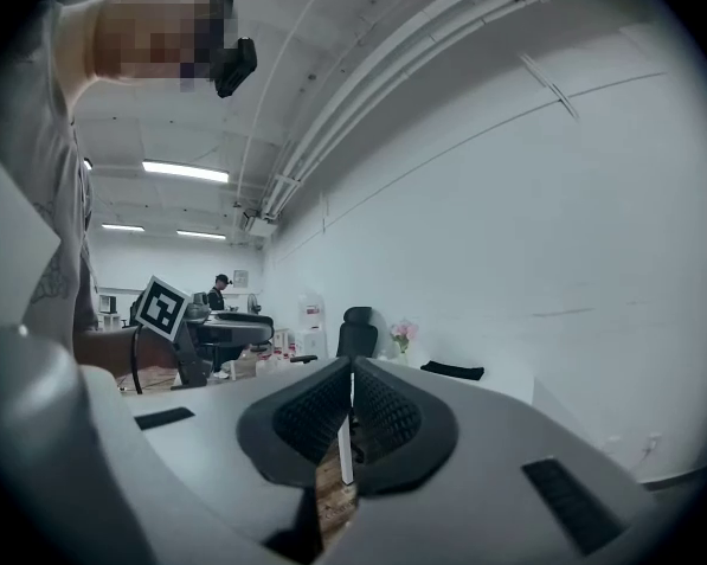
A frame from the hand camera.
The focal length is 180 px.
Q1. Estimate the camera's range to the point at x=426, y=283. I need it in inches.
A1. Roughly 44.0 in

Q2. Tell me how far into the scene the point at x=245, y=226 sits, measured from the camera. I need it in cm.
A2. Roughly 357.6 cm

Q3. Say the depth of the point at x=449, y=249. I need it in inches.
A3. Roughly 39.2 in

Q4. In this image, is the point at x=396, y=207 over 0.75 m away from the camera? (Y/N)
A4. Y

